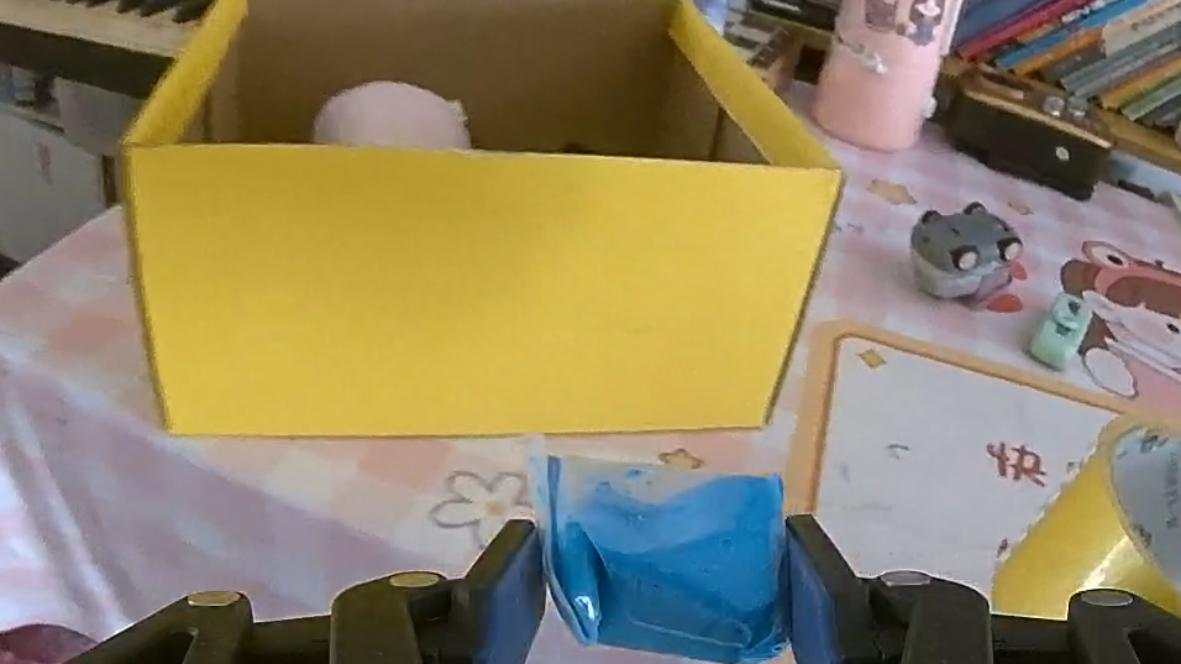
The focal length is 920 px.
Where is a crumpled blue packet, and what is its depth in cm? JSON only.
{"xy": [670, 570], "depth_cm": 13.4}
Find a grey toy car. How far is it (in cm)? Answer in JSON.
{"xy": [966, 250], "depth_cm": 46.8}
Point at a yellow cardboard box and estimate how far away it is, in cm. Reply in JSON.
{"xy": [465, 292], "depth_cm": 30.1}
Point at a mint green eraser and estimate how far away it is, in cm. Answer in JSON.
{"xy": [1056, 327], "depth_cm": 47.0}
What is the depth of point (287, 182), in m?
0.26
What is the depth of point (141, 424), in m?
0.31
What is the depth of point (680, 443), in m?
0.36
